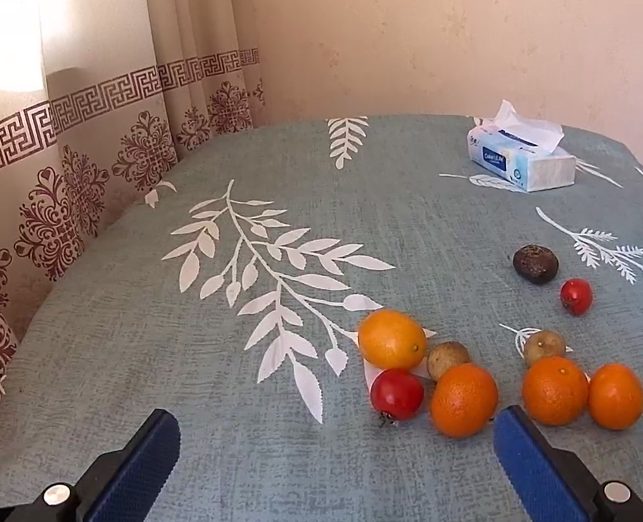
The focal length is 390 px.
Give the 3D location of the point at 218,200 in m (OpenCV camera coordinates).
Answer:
(-0.123, -0.074, 0.455)

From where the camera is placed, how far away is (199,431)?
0.202 metres

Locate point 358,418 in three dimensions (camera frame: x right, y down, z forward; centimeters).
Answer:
(2.0, 8.8, 20.5)

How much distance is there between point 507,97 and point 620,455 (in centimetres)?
125.9

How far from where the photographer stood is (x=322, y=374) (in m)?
0.235

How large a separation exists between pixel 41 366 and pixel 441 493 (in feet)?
0.919

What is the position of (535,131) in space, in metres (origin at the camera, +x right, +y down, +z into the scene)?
(0.271, -0.173, 0.429)

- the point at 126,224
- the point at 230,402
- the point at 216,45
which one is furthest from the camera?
the point at 216,45

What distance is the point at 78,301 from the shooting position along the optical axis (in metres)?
0.290

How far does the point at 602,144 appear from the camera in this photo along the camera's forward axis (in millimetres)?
529

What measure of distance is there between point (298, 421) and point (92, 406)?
0.136 metres

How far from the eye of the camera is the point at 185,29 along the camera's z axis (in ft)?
1.995

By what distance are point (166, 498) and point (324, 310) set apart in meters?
0.170

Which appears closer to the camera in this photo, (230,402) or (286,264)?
(230,402)

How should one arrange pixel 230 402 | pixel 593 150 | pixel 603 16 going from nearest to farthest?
1. pixel 230 402
2. pixel 593 150
3. pixel 603 16

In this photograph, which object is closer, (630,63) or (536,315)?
(536,315)

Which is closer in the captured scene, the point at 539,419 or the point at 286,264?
the point at 539,419

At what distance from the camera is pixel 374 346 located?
21.6 centimetres

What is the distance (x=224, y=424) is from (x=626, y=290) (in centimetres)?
33.2

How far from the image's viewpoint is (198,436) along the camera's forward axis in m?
0.198

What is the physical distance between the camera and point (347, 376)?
0.759 feet

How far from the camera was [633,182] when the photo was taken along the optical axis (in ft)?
1.439

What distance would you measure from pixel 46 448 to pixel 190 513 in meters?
0.108
